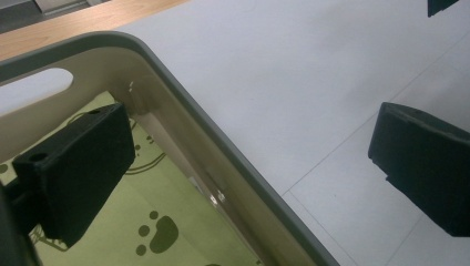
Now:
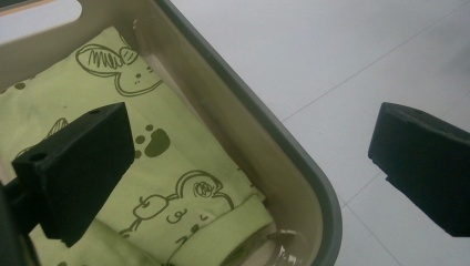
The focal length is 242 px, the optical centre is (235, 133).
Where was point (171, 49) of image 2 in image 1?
[173, 118]
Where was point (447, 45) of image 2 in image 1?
[450, 86]
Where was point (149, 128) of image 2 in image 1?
[153, 215]
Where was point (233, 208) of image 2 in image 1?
out of view
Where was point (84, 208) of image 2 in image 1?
on the gripper
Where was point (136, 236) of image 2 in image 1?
out of view
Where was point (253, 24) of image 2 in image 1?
[254, 72]
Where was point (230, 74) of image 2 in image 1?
[249, 171]
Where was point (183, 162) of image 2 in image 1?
[195, 256]
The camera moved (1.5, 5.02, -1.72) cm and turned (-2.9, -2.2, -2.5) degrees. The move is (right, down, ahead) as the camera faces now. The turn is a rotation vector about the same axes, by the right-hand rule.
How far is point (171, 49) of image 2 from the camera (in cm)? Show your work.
Match in image 1: (173, 118)
Lens distortion: small
With the camera's turn undone = (173, 118) rotated by (2.9, 2.2, 2.5) degrees = (184, 103)
Disparity in y = 103 − 49 = 54 px
Pixels from centre = 103 − 133 = -30 px
Depth = (focal length × move down − pixels from centre × move ahead) ÷ disparity = (242 × 5.02 − (-30) × (-1.72)) ÷ 54 = (1214.84 − 51.6) ÷ 54 = 1163.24 ÷ 54 = 21.5 cm
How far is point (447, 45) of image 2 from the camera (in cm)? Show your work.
Match in image 1: (450, 86)
Lens distortion: small
With the camera's turn undone = (450, 86) rotated by (2.9, 2.2, 2.5) degrees = (472, 81)
Disparity in y = 81 − 45 = 36 px
Pixels from centre = 81 − 133 = -52 px
Depth = (focal length × move down − pixels from centre × move ahead) ÷ disparity = (242 × 5.02 − (-52) × (-1.72)) ÷ 36 = (1214.84 − 89.44) ÷ 36 = 1125.4 ÷ 36 = 31.3 cm
